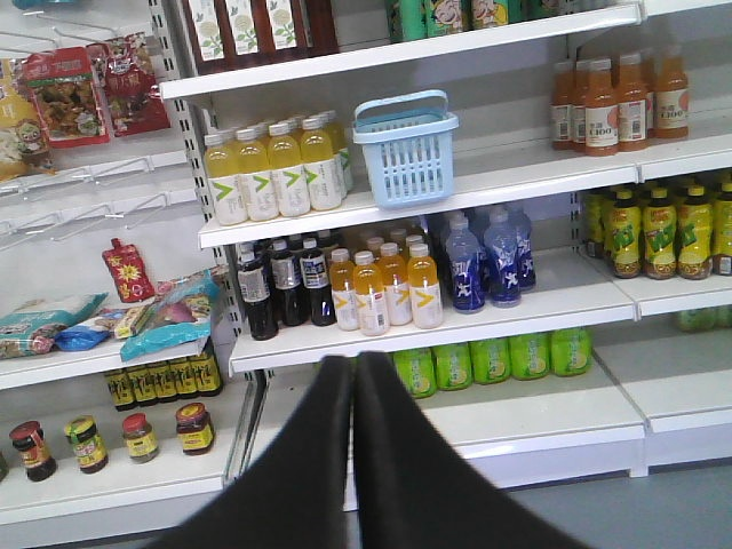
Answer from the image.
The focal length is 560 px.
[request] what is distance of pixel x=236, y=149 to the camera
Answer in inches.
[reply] Approximately 44.5 inches.
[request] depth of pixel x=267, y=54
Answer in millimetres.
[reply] Approximately 1073 millimetres.
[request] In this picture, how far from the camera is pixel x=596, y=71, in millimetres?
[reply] Approximately 1167 millimetres.
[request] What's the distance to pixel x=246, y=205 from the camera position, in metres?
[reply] Approximately 1.147 metres.
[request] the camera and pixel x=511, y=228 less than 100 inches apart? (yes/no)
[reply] Yes.
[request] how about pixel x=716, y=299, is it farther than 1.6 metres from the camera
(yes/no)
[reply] No.
